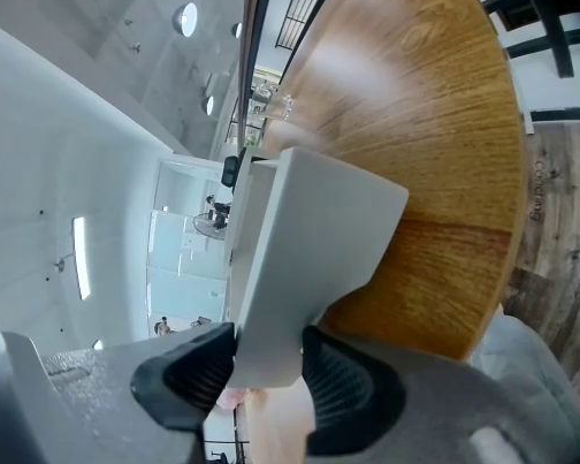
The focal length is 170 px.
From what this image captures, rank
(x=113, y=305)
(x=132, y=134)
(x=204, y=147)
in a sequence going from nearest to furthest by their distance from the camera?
(x=132, y=134) < (x=113, y=305) < (x=204, y=147)

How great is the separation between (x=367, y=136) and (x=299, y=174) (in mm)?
92

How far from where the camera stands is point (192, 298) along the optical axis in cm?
286.6

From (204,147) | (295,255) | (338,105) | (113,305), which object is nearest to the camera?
(295,255)

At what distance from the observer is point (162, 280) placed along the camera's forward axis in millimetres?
2685

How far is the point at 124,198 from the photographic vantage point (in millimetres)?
2186

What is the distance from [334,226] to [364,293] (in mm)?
60

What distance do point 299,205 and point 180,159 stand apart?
331.5 centimetres

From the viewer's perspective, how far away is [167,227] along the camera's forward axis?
2.64m

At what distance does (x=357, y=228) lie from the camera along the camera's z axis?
0.08 meters

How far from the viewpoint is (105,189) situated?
75.78 inches

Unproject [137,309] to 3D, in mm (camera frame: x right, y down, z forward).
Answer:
(-3141, 1610, 2595)

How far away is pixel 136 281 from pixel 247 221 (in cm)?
381.9

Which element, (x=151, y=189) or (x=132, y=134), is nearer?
(x=132, y=134)

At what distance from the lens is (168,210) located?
2.74 metres

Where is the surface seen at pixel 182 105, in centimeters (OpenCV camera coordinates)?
(-274.7, -347.8, 355.8)

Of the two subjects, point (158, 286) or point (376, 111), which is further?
point (158, 286)

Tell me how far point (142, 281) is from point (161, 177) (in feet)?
6.73

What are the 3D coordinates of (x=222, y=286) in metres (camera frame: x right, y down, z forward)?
(-1.248, 1.019, 2.996)

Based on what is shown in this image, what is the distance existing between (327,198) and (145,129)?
2.54 meters

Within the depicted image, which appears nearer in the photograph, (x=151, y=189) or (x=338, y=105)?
(x=338, y=105)

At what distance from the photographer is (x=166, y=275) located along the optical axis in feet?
8.85

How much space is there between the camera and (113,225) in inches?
84.03
